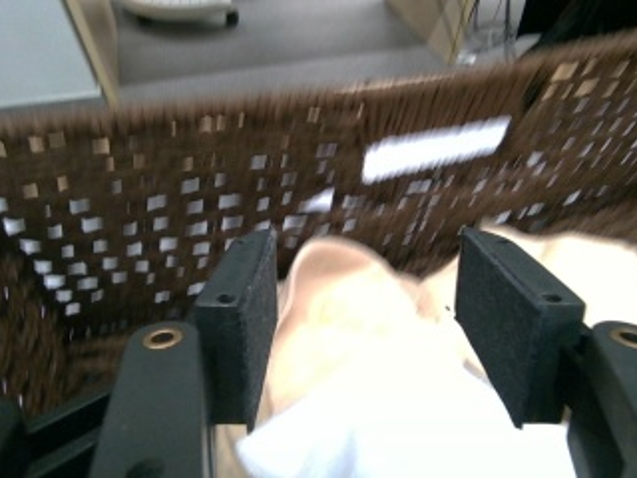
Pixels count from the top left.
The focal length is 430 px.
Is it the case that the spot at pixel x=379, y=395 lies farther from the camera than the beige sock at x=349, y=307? no
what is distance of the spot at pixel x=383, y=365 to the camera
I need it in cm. ~17.0 cm
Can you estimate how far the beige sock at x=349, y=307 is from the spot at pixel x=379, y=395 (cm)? ~4.9 cm
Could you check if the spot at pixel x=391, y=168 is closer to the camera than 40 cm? yes
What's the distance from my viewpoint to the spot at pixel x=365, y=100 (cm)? ~16.7 cm
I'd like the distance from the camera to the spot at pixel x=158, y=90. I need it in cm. ~142.5 cm
